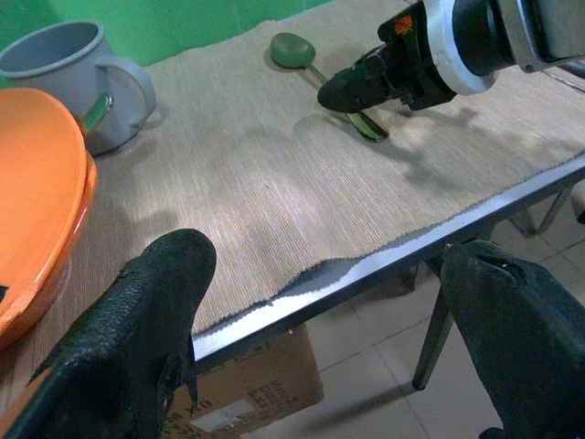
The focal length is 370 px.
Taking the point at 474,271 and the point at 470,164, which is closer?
the point at 474,271

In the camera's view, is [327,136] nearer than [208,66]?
Yes

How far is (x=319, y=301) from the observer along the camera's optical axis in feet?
0.641

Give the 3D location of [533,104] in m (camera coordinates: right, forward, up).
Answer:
(0.173, 0.264, 0.087)

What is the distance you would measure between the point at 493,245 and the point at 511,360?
0.028 m

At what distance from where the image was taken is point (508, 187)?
0.721 ft

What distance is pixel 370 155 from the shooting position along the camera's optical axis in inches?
9.91

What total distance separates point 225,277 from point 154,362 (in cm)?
14.0

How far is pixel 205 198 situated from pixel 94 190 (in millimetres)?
79

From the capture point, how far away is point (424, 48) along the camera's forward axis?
0.194m

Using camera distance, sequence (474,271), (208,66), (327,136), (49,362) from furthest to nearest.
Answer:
(208,66) → (327,136) → (474,271) → (49,362)

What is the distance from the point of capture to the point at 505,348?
0.238 ft

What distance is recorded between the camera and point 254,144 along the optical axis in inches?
10.85

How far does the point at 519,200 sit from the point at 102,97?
0.249 m

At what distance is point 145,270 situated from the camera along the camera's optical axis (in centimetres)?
7.1

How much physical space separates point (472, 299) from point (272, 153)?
0.666 ft

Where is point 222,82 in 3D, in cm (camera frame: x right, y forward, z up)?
(-6.7, 33.9, 13.1)

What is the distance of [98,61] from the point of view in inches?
9.85

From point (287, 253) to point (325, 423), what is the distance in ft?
2.148

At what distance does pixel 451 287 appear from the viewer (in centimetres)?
9.4

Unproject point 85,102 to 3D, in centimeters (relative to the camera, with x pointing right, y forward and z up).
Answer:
(-15.0, 26.1, 8.7)

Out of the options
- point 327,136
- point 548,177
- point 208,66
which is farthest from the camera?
point 208,66

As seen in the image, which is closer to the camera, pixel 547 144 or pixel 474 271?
pixel 474 271
